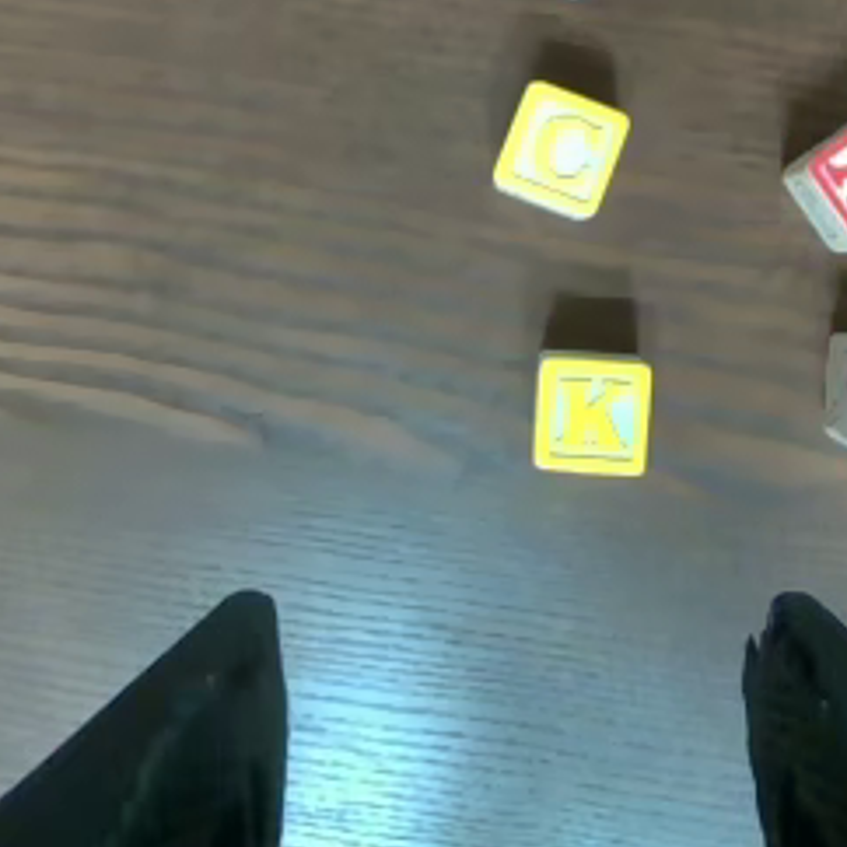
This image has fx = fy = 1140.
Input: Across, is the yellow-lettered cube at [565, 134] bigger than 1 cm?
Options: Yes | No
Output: Yes
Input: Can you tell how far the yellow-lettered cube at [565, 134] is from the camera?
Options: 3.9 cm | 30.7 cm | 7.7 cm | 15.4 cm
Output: 30.7 cm
